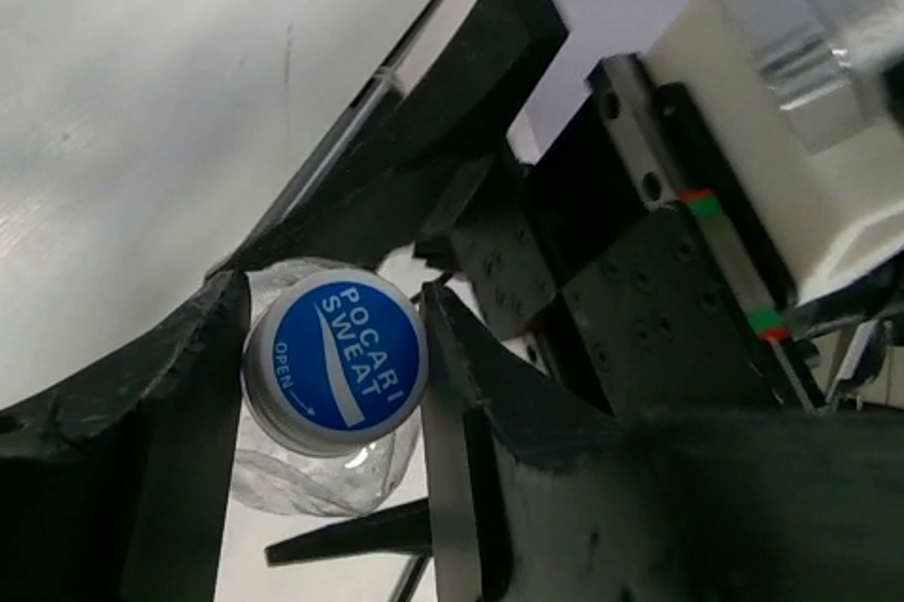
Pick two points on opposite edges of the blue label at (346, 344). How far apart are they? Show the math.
Real size ≈ 2.5 cm
Opposite edges: (346, 282), (346, 429)
Size in the image = 429 - 282 = 147 px
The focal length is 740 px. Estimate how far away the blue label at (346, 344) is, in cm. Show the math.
Depth = focal length * real size / size in the image = 740 * 2.5 / 147 = 12.6 cm
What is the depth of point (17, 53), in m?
0.365
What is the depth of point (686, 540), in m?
0.030
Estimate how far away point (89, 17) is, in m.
0.396
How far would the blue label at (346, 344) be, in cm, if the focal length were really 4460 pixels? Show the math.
Depth = focal length * real size / size in the image = 4460 * 2.5 / 147 = 75.9 cm
